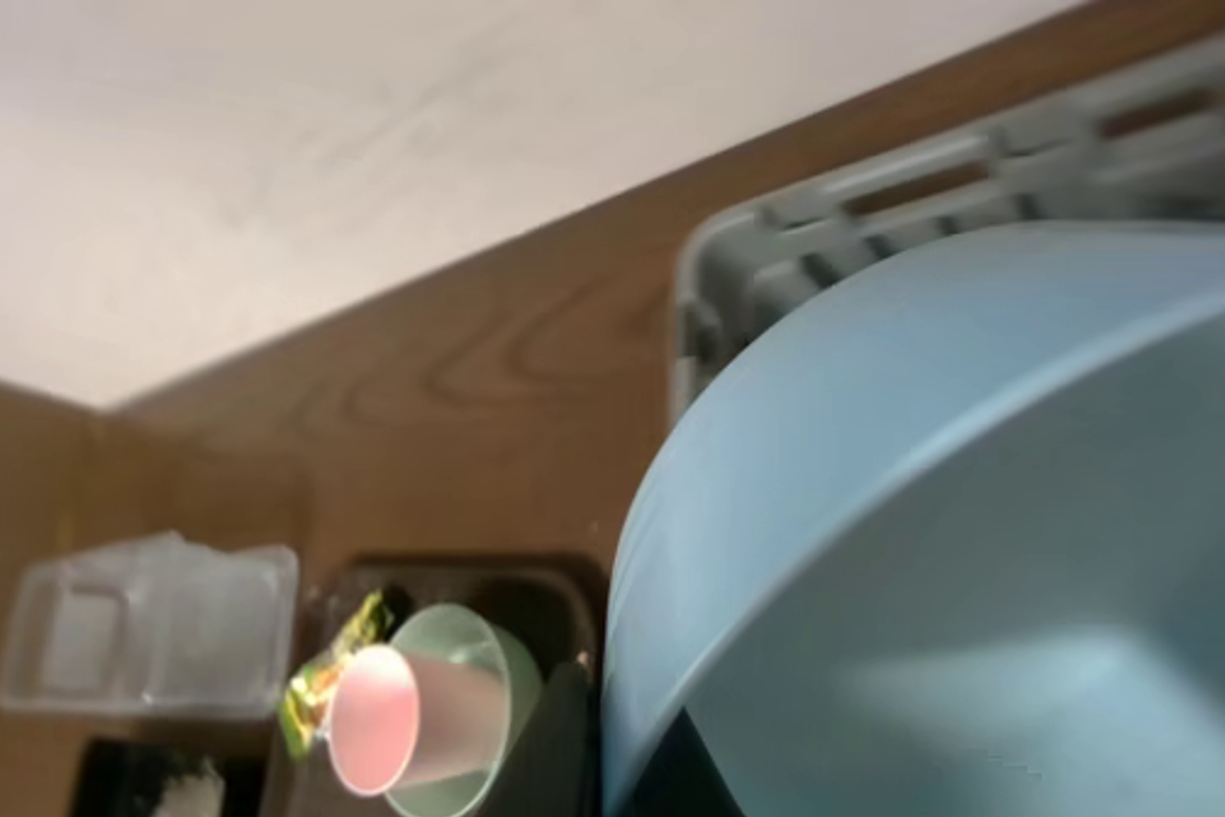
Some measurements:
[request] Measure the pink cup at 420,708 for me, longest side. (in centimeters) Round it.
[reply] approx. 10 centimeters
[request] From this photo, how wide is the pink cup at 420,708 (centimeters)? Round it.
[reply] approx. 6 centimeters
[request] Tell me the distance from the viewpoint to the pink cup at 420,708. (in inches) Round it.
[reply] approx. 16 inches
